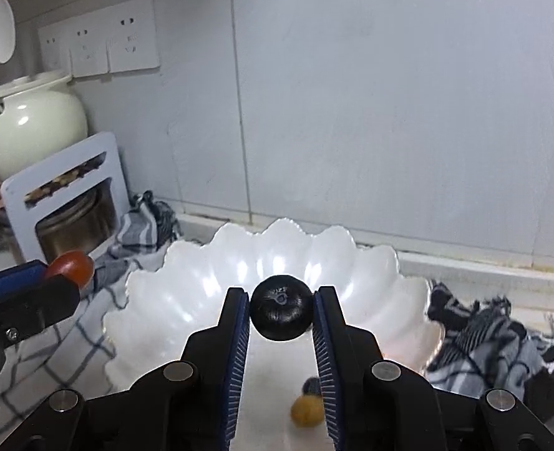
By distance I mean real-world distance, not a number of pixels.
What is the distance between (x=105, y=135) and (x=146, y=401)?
0.454 metres

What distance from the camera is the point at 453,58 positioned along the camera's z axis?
0.967 feet

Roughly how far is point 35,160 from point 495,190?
51.4cm

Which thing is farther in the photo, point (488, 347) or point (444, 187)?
point (444, 187)

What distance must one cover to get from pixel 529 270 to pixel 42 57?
737 millimetres

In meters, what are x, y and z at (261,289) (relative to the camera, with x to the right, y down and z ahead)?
(-0.005, 0.021, 0.125)

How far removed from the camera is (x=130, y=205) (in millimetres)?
513

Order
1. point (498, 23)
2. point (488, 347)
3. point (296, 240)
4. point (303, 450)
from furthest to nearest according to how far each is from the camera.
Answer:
point (296, 240)
point (488, 347)
point (498, 23)
point (303, 450)

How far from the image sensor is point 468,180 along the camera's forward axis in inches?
13.63

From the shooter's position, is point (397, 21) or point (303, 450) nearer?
point (303, 450)

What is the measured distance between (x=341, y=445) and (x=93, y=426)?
0.172ft

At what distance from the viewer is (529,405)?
0.216 m

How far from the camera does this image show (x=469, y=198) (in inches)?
13.93

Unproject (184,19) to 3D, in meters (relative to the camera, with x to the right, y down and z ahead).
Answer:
(-0.105, -0.229, 0.377)

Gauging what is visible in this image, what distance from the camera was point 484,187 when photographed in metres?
0.341

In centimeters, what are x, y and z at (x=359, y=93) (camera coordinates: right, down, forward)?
(8.0, -12.6, 34.8)

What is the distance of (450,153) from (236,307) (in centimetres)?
30.6

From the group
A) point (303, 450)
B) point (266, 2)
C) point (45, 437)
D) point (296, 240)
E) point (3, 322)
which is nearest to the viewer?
point (45, 437)

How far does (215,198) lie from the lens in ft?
1.598

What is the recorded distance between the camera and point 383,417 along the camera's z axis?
0.237ft

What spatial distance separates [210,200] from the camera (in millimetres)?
492

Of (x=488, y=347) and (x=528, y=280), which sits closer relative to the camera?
(x=488, y=347)

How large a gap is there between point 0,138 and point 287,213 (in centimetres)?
36.7
